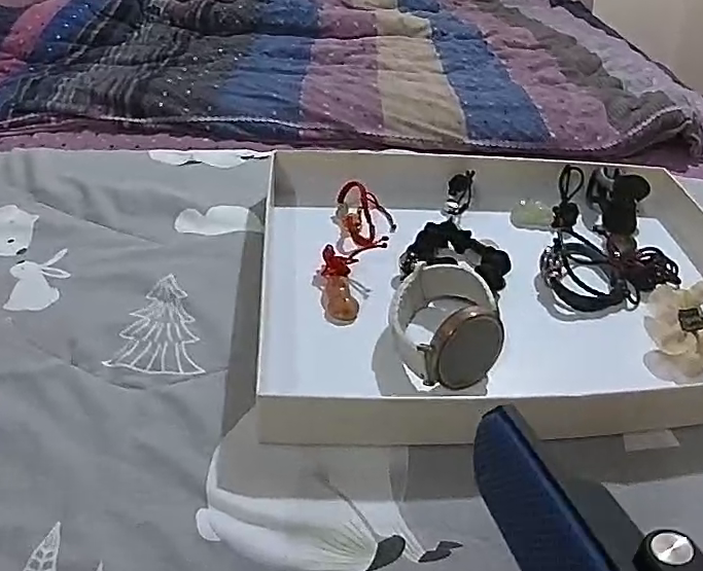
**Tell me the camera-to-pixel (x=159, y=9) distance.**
164.9 cm

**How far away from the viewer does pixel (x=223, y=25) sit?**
161.7 cm

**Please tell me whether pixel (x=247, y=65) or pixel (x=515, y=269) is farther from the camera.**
pixel (x=247, y=65)

